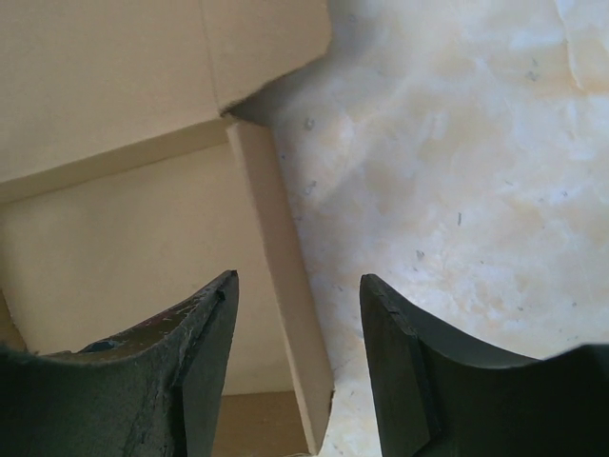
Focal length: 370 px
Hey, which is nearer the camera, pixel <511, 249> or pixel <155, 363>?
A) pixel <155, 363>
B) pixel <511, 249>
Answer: A)
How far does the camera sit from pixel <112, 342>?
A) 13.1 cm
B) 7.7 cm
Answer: B)
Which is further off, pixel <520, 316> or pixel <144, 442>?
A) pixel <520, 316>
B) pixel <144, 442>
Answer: A)
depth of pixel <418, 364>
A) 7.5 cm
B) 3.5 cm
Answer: A)
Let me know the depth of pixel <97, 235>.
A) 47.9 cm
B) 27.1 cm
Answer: B)
